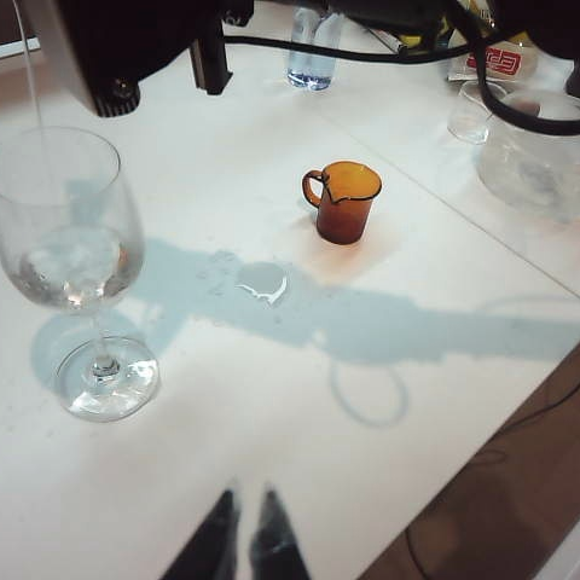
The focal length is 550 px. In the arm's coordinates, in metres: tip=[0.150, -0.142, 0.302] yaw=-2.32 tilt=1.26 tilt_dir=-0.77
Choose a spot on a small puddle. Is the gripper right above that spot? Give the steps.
Small puddle: at (262, 280)
Where the gripper would land: below the picture
Offset right in the picture ≈ -0.013 m
Offset up in the picture ≈ 0.316 m
Picture right, in the arm's axes = (cos(yaw), sin(yaw)) = (cos(-2.32), sin(-2.32)) = (-0.681, -0.732)
Picture up, in the arm's axes = (-sin(yaw), cos(yaw)) = (0.732, -0.681)
Move = offset right * picture right + offset up * picture up = -0.013 * (-0.681, -0.732) + 0.316 * (0.732, -0.681) = (0.240, -0.206) m
Goal = tip + move = (0.150, -0.142) + (0.240, -0.206) = (0.390, -0.348) m
Distance to move = sqrt(0.240^2 + (-0.206)^2) = 0.316 m
Lined up (within 0.02 m)? 0.316 >= 0.02, so no
